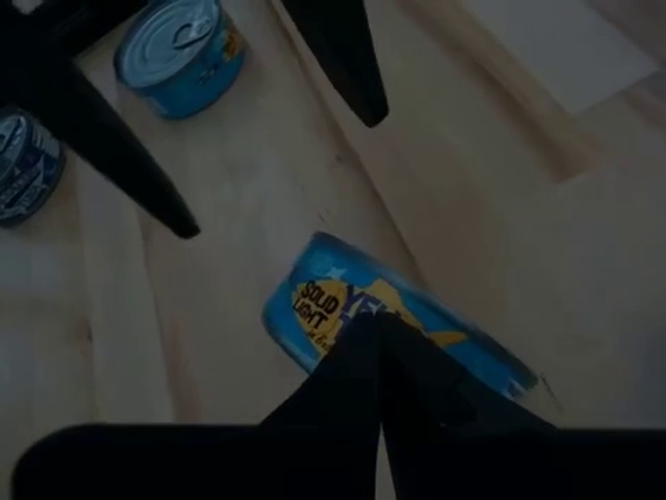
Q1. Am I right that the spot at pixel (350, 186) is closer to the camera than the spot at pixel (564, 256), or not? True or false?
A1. False.

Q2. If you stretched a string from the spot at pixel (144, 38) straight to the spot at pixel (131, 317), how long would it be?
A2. Approximately 19.1 cm.

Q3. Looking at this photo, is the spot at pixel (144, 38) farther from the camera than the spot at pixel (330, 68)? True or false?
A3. True.

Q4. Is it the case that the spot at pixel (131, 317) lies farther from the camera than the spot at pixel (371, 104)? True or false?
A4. True.

